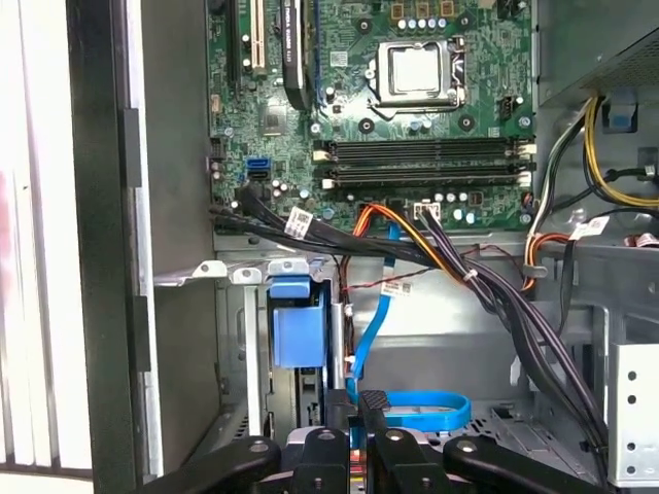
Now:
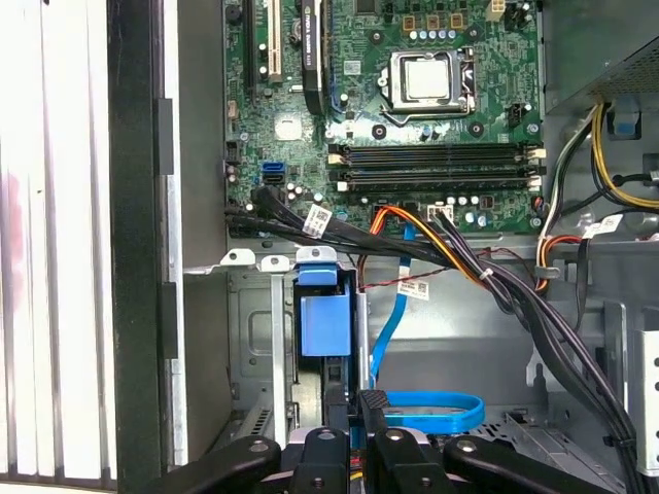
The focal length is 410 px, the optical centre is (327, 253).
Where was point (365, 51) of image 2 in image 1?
[352, 42]
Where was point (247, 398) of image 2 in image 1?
[236, 393]
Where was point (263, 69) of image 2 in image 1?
[246, 61]
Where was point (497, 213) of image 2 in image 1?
[487, 209]
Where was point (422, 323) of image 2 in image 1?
[409, 318]
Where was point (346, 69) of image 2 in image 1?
[333, 60]
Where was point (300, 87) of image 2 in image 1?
[283, 82]
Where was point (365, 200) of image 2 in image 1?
[351, 197]
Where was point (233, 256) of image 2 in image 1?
[205, 268]
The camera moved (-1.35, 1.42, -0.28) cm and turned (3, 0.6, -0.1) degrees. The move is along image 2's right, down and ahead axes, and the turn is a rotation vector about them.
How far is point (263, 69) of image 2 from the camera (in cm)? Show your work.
In image 1: (246, 61)
Lens distortion: small
Without the rotation = (246, 61) rotated by (-3, -0.6, 0.1) degrees = (244, 86)
Disparity in x = 244 - 263 = -19 px
Pixels from centre = 244 - 327 = -83 px
Depth = (focal length * move right - pixels from centre * move ahead) / disparity = (410 * (-1.35) - (-83) * (-0.28)) / (-19) = (-553.5 - 23.24) / (-19) = -576.74 / (-19) = 30.4 cm
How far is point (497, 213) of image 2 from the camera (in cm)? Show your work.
In image 1: (487, 209)
Lens distortion: small
Without the rotation = (487, 209) rotated by (-3, -0.6, 0.1) degrees = (481, 231)
Disparity in y = 231 - 213 = 18 px
Pixels from centre = 231 - 253 = -22 px
Depth = (focal length * move down - pixels from centre * move ahead) / disparity = (410 * 1.42 - (-22) * (-0.28)) / 18 = (582.2 - 6.16) / 18 = 576.04 / 18 = 32.0 cm
